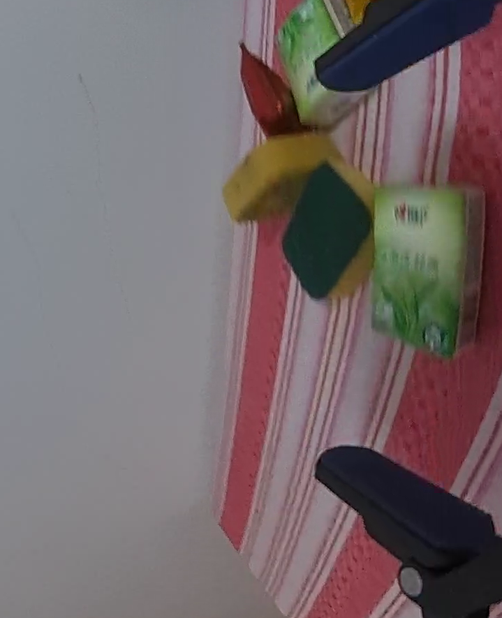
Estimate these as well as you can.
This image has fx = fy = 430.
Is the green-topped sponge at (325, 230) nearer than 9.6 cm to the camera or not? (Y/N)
N
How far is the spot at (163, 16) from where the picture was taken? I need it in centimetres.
28.7 cm
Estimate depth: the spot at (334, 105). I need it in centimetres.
22.1 cm
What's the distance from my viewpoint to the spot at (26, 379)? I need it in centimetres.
33.8 cm
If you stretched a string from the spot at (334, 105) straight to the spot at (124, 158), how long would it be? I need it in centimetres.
17.9 cm
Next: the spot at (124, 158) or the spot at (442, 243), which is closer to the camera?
the spot at (442, 243)
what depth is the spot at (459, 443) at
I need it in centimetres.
19.1 cm
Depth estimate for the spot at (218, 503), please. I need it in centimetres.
46.7 cm
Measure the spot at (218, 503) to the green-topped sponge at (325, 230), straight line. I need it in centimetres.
36.8 cm
